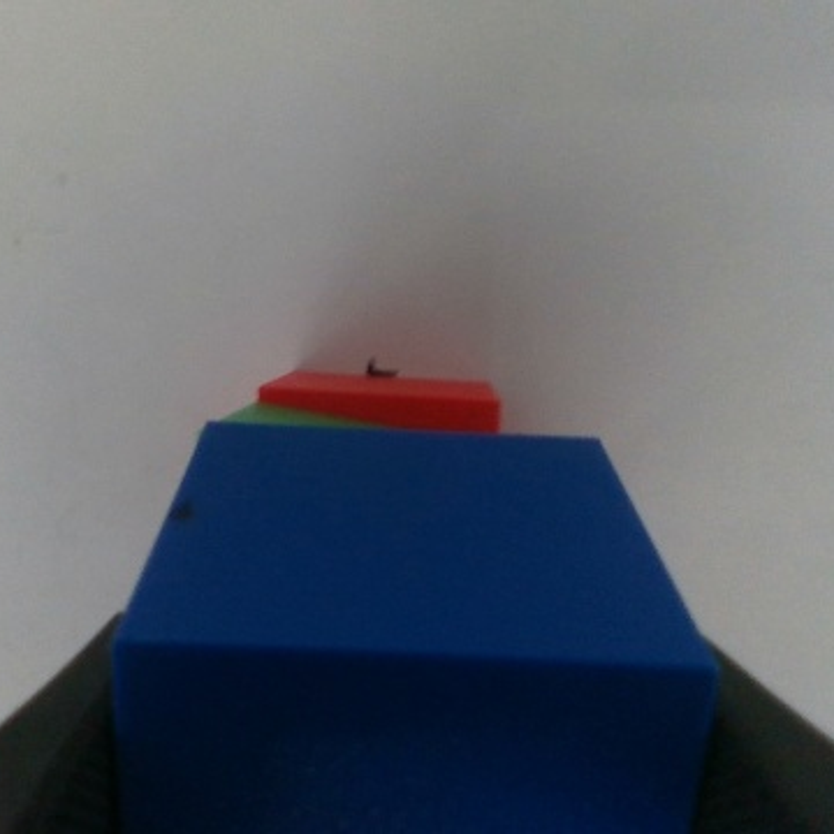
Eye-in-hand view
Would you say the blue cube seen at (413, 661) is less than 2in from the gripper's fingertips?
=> yes
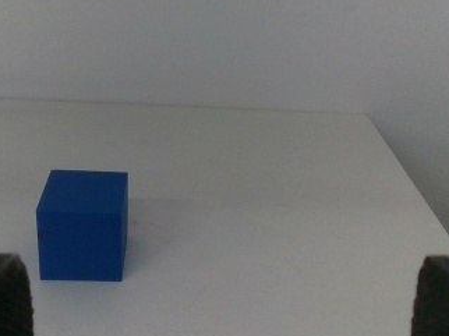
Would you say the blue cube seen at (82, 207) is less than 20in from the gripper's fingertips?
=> yes
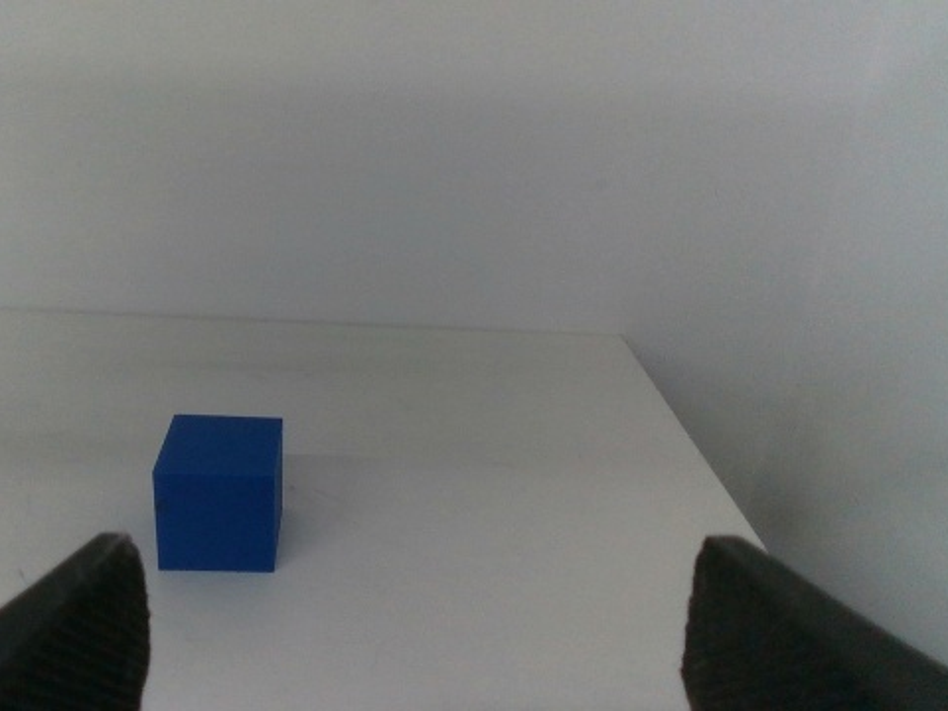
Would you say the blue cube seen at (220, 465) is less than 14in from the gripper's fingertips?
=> yes
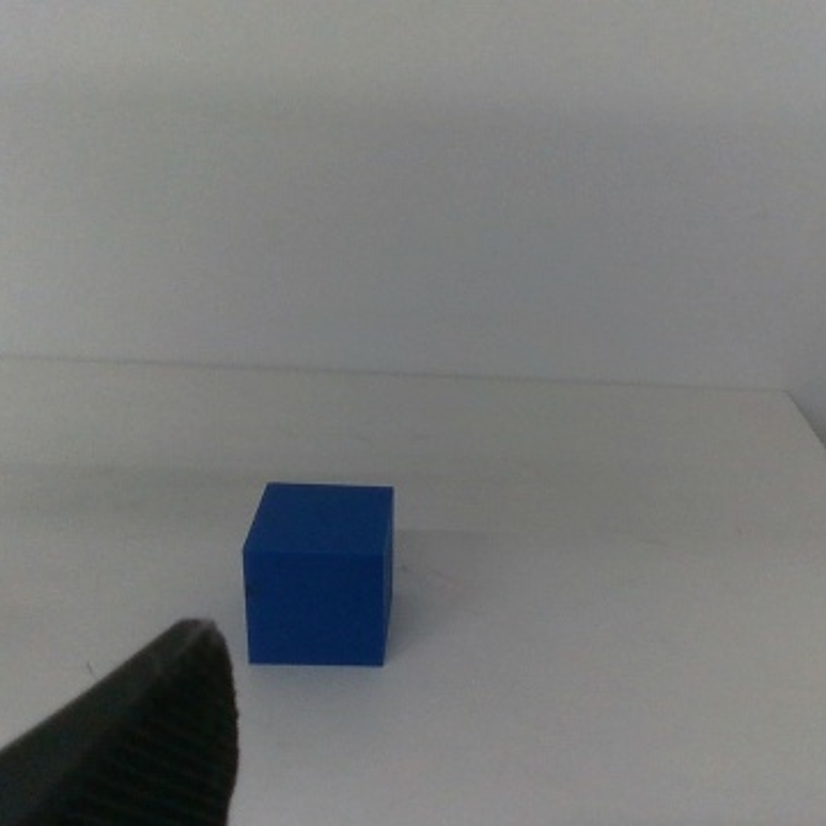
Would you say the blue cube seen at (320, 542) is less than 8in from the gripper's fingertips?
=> no
